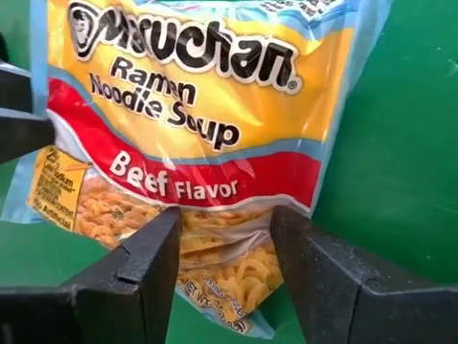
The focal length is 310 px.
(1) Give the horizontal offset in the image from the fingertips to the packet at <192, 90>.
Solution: My estimate is 0.6 inches to the left.
